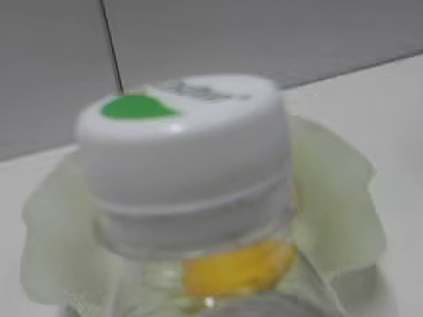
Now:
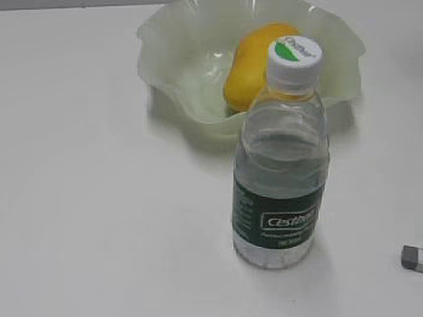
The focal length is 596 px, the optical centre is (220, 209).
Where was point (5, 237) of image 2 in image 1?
out of view
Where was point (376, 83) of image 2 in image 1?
[392, 202]
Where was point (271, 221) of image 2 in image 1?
out of view
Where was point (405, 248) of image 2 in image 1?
out of view
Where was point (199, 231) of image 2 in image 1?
out of view
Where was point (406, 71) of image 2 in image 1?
out of view
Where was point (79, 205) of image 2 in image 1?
out of view
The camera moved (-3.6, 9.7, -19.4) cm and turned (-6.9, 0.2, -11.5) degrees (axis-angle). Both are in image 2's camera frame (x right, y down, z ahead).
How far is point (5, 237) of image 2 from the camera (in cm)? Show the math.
Same point in image 1: out of view, so can't triangulate
Estimated depth ≈ 45.3 cm
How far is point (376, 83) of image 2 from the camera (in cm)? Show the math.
Same point in image 1: (392, 202)
Lens distortion: small
Without the rotation = (392, 202) rotated by (6.9, -0.2, 11.5) degrees = (396, 165)
Parallax in y = 165 - 83 = 82 px
Pixels from centre = 165 - 209 = -44 px
Depth = (focal length · move down - pixels from centre · move ahead) / parallax = (596 · 9.7 - (-44) · (-19.4)) / 82 = (5781.2 - 853.6) / 82 = 4927.6 / 82 = 60.1 cm
